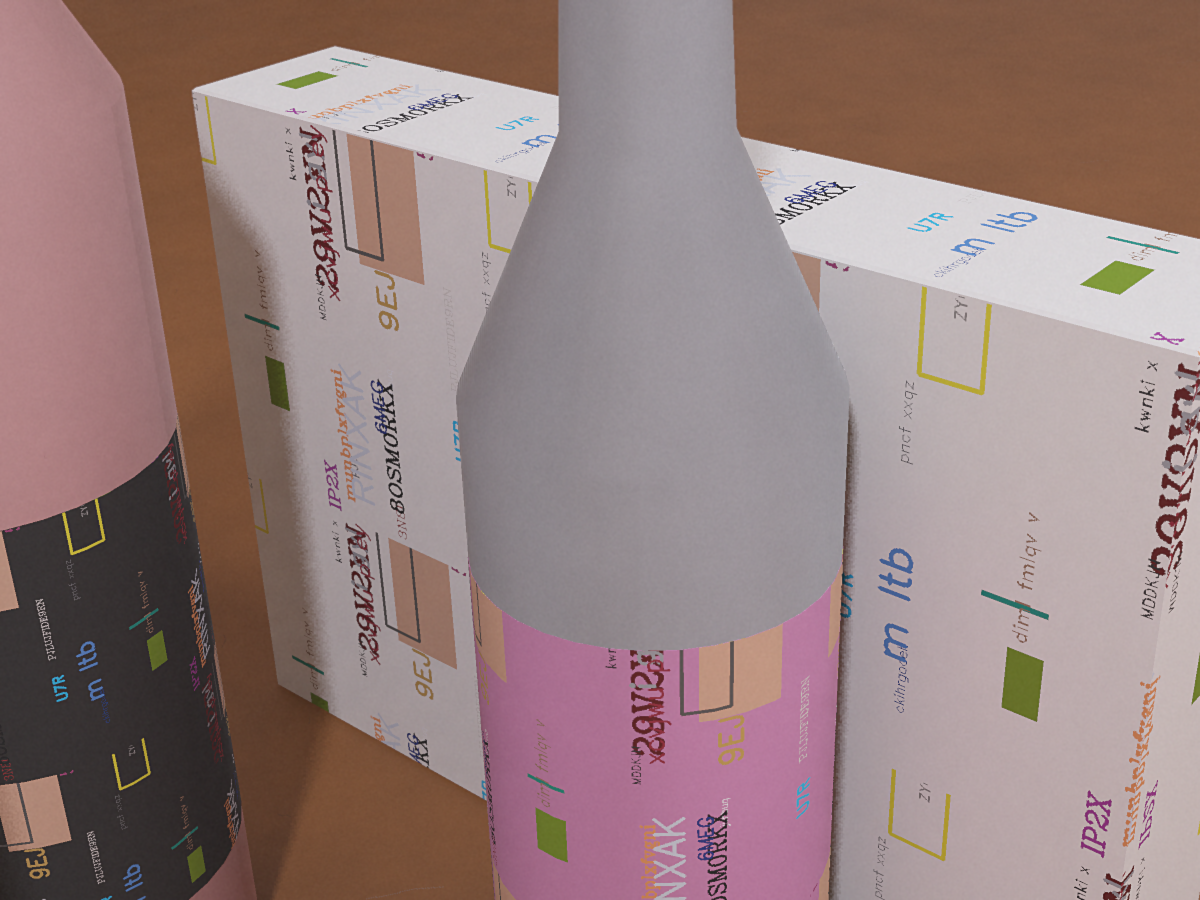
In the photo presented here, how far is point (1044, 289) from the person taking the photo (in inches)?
13.08

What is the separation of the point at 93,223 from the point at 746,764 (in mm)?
169

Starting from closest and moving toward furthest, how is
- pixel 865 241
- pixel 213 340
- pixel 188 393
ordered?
pixel 865 241 → pixel 188 393 → pixel 213 340

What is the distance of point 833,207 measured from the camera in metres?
0.375

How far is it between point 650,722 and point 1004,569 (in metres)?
0.082

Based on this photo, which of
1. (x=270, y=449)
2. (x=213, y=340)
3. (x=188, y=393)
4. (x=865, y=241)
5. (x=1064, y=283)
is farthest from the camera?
(x=213, y=340)

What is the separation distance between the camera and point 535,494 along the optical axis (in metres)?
0.310

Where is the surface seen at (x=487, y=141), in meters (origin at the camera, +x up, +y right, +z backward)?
(0.076, -0.028, -0.423)

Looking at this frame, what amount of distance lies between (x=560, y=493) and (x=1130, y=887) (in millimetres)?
161

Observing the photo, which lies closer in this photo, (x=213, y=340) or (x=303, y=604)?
(x=303, y=604)

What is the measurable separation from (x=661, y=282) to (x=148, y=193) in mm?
761

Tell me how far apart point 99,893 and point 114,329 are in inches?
5.38

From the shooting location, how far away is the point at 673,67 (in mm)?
290

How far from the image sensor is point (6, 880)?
0.394 meters

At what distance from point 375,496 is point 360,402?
29 mm

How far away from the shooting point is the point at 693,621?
0.315 metres

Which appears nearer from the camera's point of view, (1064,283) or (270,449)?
(1064,283)

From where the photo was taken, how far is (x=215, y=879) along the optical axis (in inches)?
16.94

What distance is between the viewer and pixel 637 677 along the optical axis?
1.052 ft

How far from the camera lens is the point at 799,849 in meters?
0.357

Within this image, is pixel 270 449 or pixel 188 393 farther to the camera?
pixel 188 393

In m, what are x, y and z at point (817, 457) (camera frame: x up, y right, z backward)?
(-0.001, 0.040, -0.315)

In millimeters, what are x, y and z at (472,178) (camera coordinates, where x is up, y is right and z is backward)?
(65, -30, -412)
